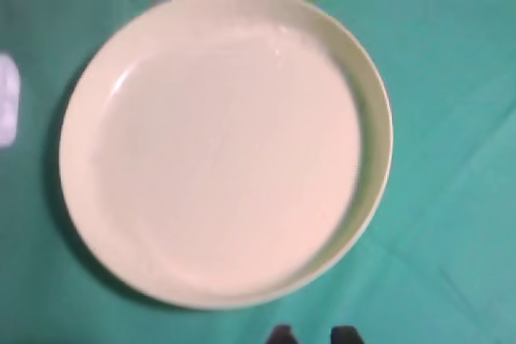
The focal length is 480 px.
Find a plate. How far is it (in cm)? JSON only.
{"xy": [226, 150], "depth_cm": 30.5}
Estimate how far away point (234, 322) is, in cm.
27.4
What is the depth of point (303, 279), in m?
0.274
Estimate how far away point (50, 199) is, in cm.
29.8
